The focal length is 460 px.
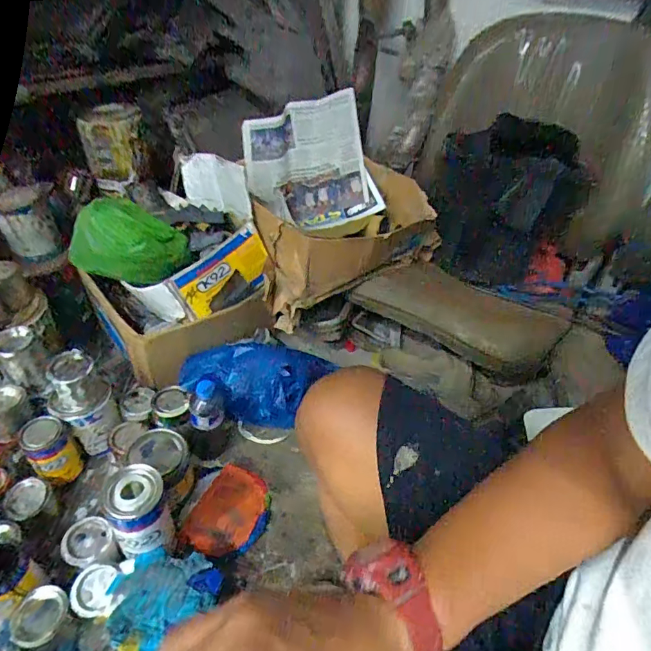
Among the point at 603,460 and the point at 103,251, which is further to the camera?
the point at 103,251

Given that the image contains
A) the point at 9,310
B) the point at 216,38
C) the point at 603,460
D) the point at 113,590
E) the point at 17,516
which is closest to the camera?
the point at 603,460

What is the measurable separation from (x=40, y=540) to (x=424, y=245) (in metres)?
0.912

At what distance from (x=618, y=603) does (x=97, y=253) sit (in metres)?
0.926

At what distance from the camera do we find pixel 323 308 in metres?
1.051

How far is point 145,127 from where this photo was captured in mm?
1211

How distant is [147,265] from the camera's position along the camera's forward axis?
0.906m

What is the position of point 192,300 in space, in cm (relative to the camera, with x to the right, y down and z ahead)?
(-26.7, -5.0, 91.9)

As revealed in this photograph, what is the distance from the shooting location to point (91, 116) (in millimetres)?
1085

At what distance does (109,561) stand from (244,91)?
109.3 centimetres

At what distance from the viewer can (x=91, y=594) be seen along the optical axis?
672 mm

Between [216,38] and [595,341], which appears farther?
[216,38]

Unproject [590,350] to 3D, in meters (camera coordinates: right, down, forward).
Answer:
(0.554, 0.052, 0.955)

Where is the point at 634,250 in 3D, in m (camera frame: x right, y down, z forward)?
(0.653, -0.158, 0.967)

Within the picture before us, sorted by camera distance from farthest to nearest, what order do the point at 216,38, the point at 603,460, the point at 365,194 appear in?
the point at 216,38
the point at 365,194
the point at 603,460

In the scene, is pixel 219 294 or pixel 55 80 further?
pixel 55 80

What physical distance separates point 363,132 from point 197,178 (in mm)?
415

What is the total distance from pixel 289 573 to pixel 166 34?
131.5cm

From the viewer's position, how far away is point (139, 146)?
1.190 metres

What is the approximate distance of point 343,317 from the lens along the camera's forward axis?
3.510 ft

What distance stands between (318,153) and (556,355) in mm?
711

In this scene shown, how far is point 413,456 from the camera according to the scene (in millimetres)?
447

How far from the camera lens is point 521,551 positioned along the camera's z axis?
13.31 inches
